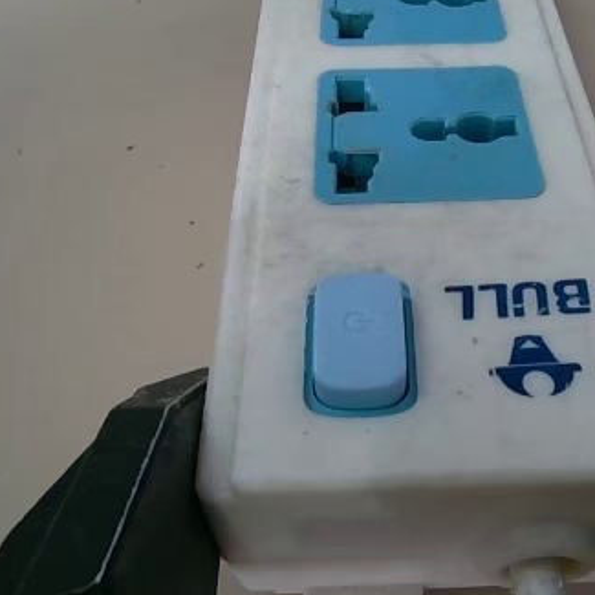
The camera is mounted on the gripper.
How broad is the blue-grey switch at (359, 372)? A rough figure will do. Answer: The true width of the blue-grey switch at (359, 372) is 1 cm.
